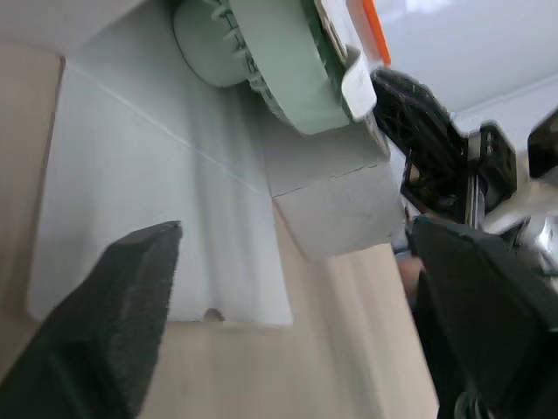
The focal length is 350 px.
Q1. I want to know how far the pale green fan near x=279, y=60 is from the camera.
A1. Approx. 13.9 centimeters

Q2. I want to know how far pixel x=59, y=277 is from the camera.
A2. Approx. 9.2 centimeters

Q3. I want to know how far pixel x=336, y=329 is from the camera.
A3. Approx. 28.9 centimeters

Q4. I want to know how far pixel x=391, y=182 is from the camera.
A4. Approx. 21.5 centimeters

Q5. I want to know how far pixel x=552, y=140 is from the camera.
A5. Approx. 17.7 centimeters

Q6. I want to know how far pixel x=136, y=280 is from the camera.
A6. Approx. 6.7 centimeters

